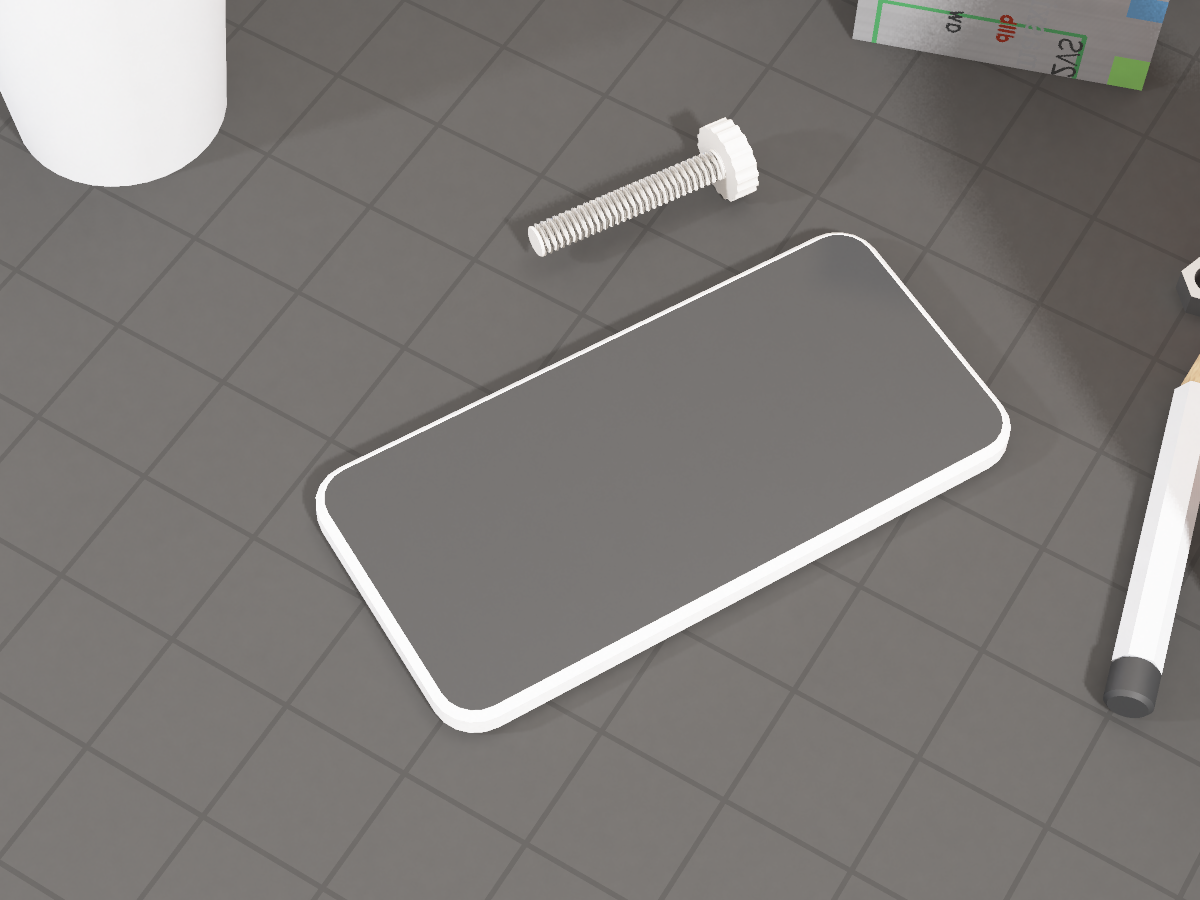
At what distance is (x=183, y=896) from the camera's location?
50.4cm

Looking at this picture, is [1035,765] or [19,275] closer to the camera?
[1035,765]

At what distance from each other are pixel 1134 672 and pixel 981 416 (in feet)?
0.23

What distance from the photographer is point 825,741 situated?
0.53 metres

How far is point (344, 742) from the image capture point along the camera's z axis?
0.52 metres

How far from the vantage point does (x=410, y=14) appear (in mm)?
632

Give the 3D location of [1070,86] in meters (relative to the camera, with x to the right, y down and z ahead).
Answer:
(0.118, -0.091, 0.623)

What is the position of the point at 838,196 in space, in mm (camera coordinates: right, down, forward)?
(58, -61, 603)

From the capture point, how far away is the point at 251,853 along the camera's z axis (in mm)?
509

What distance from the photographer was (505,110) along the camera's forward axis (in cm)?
61.6

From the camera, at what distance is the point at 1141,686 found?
0.52m

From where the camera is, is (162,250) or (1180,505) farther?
(162,250)

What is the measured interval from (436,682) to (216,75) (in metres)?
0.17

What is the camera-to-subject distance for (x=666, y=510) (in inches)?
21.47

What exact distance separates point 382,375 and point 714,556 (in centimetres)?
9.1

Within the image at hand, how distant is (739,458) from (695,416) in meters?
0.01

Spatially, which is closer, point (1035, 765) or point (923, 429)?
point (1035, 765)
